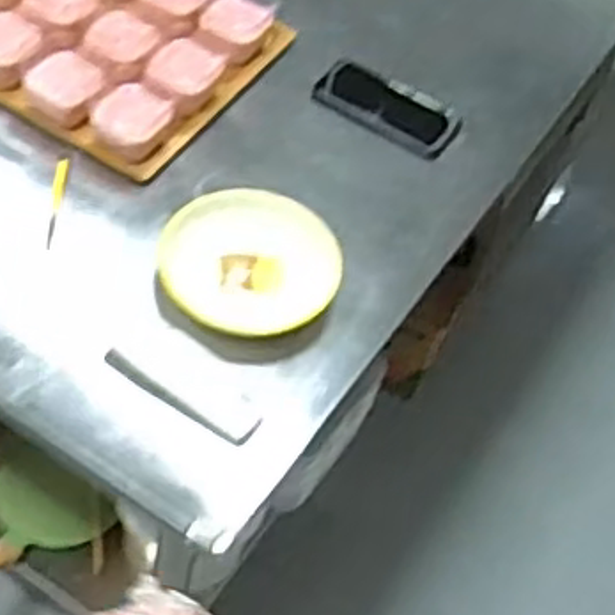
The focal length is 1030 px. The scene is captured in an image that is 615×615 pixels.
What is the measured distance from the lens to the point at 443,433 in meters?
2.19

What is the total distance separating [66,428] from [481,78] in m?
0.69

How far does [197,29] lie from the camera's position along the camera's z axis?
1.20m

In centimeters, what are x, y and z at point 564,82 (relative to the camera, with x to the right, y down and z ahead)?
(30.5, -27.1, 133.8)

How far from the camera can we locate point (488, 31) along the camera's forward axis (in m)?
1.35

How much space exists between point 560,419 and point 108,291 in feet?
4.48

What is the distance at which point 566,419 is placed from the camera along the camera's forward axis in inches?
85.06

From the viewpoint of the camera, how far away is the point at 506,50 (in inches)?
52.56

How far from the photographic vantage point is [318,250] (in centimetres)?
102.4

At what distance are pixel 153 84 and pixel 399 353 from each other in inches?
24.92

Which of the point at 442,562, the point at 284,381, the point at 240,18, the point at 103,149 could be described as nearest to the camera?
the point at 284,381

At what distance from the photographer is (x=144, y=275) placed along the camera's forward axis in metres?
1.03

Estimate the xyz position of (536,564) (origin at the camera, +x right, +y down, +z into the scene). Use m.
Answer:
(0.449, 0.517, 2.122)

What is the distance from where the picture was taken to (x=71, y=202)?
1.06m

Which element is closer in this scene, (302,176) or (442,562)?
(302,176)

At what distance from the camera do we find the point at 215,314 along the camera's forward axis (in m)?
1.00

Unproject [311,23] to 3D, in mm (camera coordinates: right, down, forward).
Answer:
(0, -346, 1304)

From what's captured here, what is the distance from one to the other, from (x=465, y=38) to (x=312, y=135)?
28.2 centimetres

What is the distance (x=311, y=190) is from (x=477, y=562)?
1.28m

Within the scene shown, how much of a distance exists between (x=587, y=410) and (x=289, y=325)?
1305 mm

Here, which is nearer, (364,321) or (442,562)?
(364,321)

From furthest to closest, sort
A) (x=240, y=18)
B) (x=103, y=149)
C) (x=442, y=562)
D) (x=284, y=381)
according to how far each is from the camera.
(x=442, y=562)
(x=240, y=18)
(x=103, y=149)
(x=284, y=381)

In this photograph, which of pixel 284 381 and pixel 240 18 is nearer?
pixel 284 381
